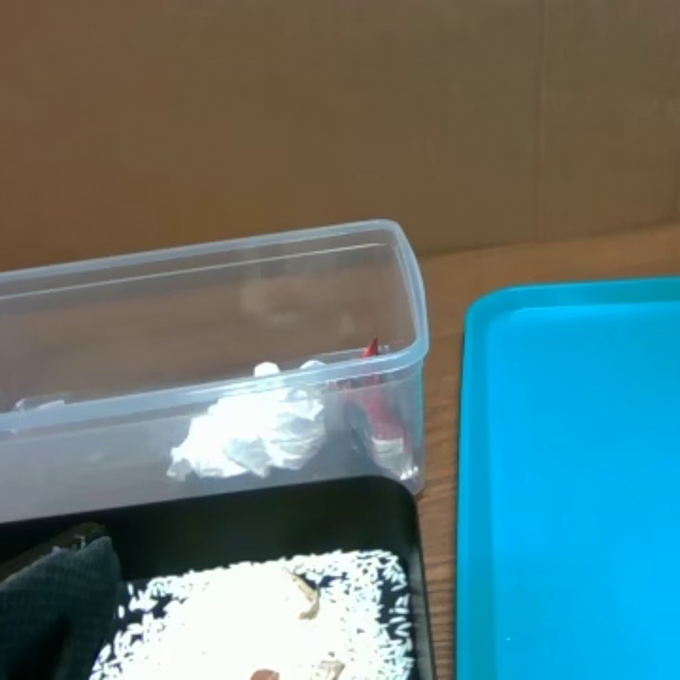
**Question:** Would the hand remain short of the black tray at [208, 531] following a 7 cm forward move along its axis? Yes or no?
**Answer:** Yes.

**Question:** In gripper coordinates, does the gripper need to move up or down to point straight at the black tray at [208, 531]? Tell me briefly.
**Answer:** It's down.

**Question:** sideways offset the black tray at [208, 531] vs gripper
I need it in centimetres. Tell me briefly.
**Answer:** 9.6 cm to the left, approximately.

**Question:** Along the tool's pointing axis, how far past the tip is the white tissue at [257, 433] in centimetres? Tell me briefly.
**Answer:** 16.6 cm or so.

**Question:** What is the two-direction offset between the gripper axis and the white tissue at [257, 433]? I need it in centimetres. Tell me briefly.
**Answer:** You'd move 7.2 cm to the left and 9.1 cm down.

